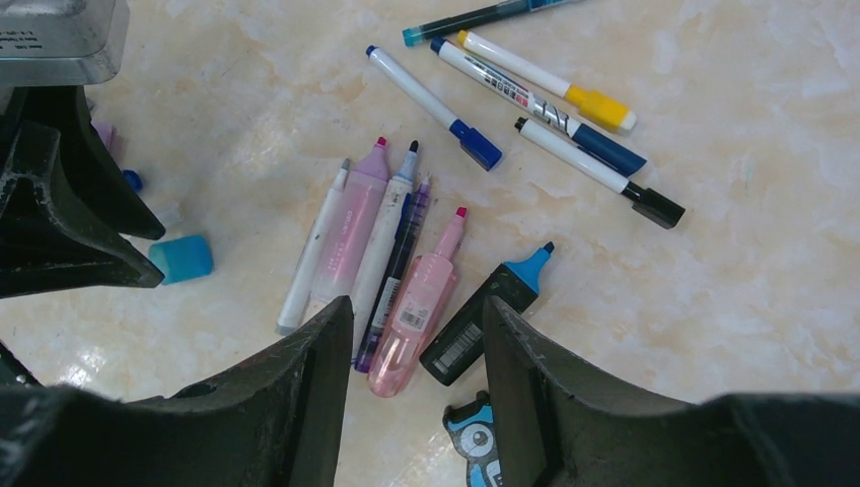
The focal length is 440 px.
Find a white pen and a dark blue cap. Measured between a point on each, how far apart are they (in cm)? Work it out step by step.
White pen: at (311, 253), depth ~ 25.8 cm
Dark blue cap: at (479, 147), depth ~ 24.9 cm
Offset across the image ~ 11.4 cm
Depth offset = 25.8 - 24.9 = 0.9 cm
Distance = sqrt(offset across the image**2 + depth offset**2) = sqrt(11.4**2 + 0.9**2) = 11.4 cm
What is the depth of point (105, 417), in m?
0.037
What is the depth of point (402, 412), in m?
0.259
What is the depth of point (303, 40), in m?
0.277
